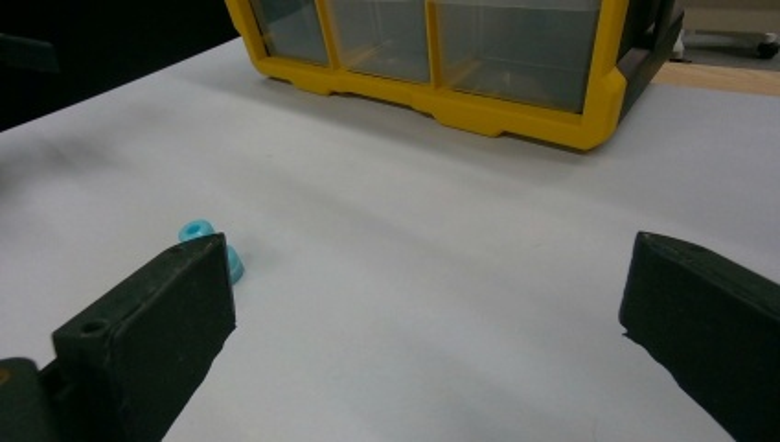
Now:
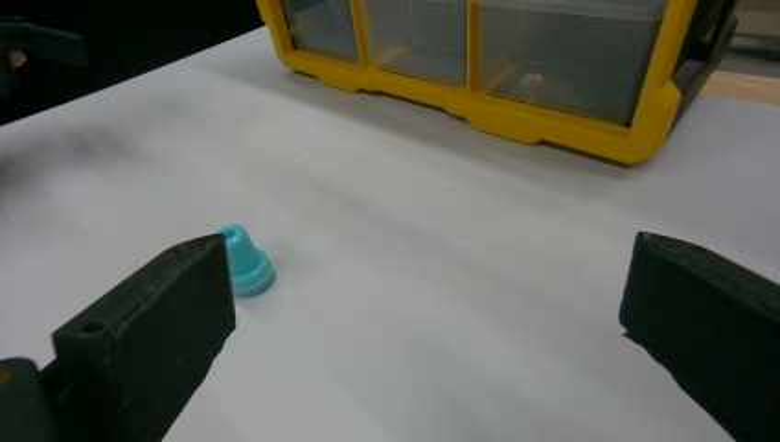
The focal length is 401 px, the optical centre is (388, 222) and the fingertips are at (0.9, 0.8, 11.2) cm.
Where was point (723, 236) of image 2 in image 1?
[678, 219]
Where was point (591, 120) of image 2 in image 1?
[548, 110]
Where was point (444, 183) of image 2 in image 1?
[410, 176]
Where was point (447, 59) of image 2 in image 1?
[418, 60]
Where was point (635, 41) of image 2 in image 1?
[582, 32]
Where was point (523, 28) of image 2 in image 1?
[484, 26]
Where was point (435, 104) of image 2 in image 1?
[402, 102]
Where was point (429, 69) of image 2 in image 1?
[396, 68]
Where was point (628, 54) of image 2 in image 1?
[578, 45]
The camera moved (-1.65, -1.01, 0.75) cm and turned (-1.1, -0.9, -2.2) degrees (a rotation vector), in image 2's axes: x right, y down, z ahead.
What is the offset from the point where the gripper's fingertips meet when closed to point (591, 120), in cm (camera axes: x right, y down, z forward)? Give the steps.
In image 1: (548, 110)
Lens distortion: small
With the camera's turn undone = (548, 110) rotated by (1.1, 0.9, 2.2) degrees = (561, 107)
Parallax in x = 561 − 591 = -30 px
Pixels from centre = 561 − 388 = 173 px
Depth = (focal length × move right − pixels from centre × move ahead) / parallax = (401 × (-1.65) − 173 × 0.75) / (-30) = (-661.65 − 129.75) / (-30) = -791.4 / (-30) = 26.4 cm
Right of the camera = (x − centre x) × depth / focal length = (591 − 388) × 26.4 / 401 = 13.4 cm
Down from the camera = (y − centre y) × depth / focal length = (120 − 222) × 26.4 / 401 = -6.7 cm
Offset = (right, down, depth) − fingertips = (13.4, -6.7, 26.4) − (0.9, 0.8, 11.2) = (12.5, -7.5, 15.2) cm
Between the fingers? no
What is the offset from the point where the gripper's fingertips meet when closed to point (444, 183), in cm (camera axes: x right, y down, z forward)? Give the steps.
In image 1: (410, 176)
Lens distortion: small
With the camera's turn undone = (410, 176) rotated by (1.1, 0.9, 2.2) degrees = (418, 169)
Parallax in x = 418 − 444 = -26 px
Pixels from centre = 418 − 388 = 30 px
Depth = (focal length × move right − pixels from centre × move ahead) / parallax = (401 × (-1.65) − 30 × 0.75) / (-26) = (-661.65 − 22.5) / (-26) = -684.15 / (-26) = 26.3 cm
Right of the camera = (x − centre x) × depth / focal length = (444 − 388) × 26.3 / 401 = 3.7 cm
Down from the camera = (y − centre y) × depth / focal length = (183 − 222) × 26.3 / 401 = -2.6 cm
Offset = (right, down, depth) − fingertips = (3.7, -2.6, 26.3) − (0.9, 0.8, 11.2) = (2.8, -3.4, 15.1) cm
Between the fingers? no
